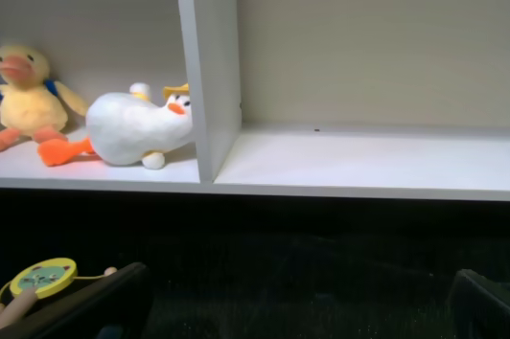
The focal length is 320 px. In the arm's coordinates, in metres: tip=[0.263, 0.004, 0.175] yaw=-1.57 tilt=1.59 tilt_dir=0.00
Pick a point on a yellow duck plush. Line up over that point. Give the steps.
Yellow duck plush: at (33, 114)
Spot straight below the gripper: below the picture
Offset right in the picture ≈ -0.325 m
Offset up in the picture ≈ 0.280 m
Picture right, in the arm's axes = (cos(yaw), sin(yaw)) = (cos(-1.57), sin(-1.57)) = (0.001, -1.000)
Picture up, in the arm's axes = (-sin(yaw), cos(yaw)) = (1.000, 0.001)
Move = offset right × picture right + offset up × picture up = -0.325 × (0.001, -1.000) + 0.280 × (1.000, 0.001) = (0.280, 0.325) m
Goal = tip + move = (0.263, 0.004) + (0.280, 0.325) = (0.543, 0.329) m
Length of the move = √(0.280² + 0.325²) = 0.429 m
Lined up already (within 0.02 m)? 0.429 ≥ 0.02, so no
